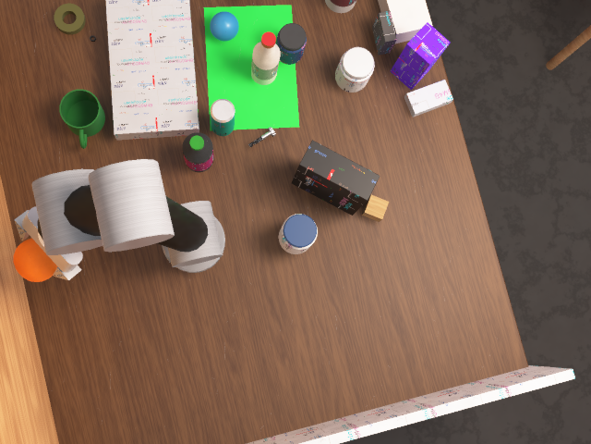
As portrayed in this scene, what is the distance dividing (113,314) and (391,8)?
937 mm

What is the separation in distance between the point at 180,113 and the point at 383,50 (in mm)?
496

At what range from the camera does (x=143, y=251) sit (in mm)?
1955

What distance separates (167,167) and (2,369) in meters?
0.617

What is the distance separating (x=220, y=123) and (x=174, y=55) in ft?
0.692

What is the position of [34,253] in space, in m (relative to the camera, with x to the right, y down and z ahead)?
(-0.477, 0.058, 1.591)

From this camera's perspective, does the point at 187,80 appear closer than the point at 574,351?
Yes

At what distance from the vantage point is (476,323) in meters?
1.994

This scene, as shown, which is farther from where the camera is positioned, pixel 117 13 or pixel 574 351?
pixel 574 351

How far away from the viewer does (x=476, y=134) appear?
269.7 cm

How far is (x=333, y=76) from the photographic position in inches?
80.52

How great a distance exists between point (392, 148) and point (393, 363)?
0.496 m

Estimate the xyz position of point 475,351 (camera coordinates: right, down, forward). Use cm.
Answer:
(40.9, 29.6, 198.5)

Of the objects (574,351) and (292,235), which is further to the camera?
(574,351)

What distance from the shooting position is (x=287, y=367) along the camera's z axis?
1.946 meters

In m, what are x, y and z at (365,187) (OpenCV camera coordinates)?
(0.143, -0.071, 1.792)

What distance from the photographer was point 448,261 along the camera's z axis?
2008mm

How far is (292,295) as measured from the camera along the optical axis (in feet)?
6.458

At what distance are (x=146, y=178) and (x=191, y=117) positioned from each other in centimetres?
67.1

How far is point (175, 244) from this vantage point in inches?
63.05

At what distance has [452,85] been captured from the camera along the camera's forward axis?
2712 millimetres
